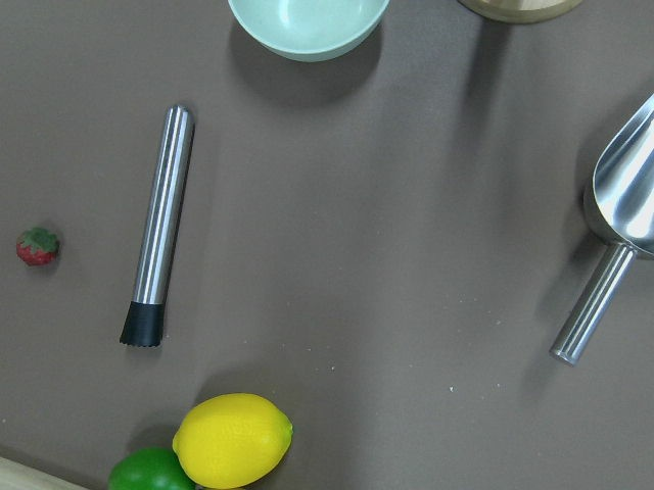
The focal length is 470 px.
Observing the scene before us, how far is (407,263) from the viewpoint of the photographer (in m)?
0.39

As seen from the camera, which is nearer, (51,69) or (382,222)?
(382,222)

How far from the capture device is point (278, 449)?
1.158 feet

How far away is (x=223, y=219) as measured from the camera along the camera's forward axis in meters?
0.41

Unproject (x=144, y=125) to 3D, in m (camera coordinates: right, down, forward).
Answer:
(-0.164, -0.107, 0.424)

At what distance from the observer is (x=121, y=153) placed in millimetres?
425

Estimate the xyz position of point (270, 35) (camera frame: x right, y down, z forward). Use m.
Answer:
(-0.047, -0.174, 0.393)

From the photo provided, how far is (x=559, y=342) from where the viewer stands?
0.33 meters

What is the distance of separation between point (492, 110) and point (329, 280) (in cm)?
19.6

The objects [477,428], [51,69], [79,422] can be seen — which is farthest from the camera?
[51,69]

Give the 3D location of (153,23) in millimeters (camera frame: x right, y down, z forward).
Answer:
(-159, -201, 431)

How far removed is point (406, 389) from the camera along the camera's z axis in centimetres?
38.5

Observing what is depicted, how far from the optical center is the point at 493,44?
0.40 m

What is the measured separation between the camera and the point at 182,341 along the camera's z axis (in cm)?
40.8

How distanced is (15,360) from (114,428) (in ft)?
0.36

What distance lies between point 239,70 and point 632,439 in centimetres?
44.3

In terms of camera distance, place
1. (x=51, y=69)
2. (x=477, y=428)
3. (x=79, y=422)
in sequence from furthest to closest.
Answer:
(x=51, y=69), (x=79, y=422), (x=477, y=428)

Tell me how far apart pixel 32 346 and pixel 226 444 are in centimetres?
21.4

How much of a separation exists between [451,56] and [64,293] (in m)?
0.40

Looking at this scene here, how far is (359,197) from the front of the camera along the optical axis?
40.0cm

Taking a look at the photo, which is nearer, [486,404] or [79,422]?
[486,404]

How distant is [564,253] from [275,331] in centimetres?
24.5

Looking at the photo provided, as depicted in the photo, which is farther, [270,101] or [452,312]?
[270,101]
